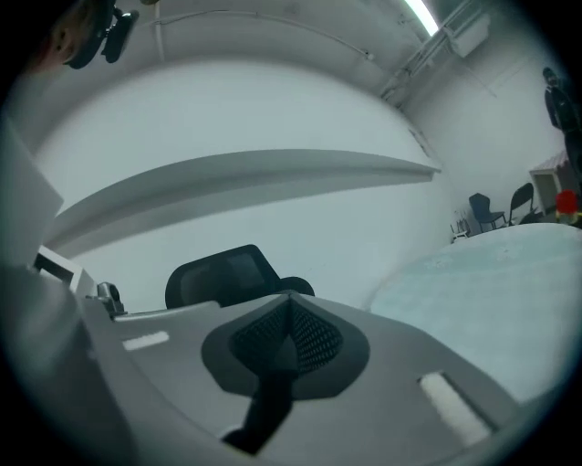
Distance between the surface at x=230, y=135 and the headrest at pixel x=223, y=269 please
Close to 487 millimeters.
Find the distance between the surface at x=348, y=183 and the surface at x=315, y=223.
About 405 millimeters, straight-line.
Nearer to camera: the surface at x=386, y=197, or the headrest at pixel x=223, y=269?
I'd say the headrest at pixel x=223, y=269.
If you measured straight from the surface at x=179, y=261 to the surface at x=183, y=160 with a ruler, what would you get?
Close to 348 millimeters.
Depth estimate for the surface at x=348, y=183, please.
Approximately 804 millimeters.
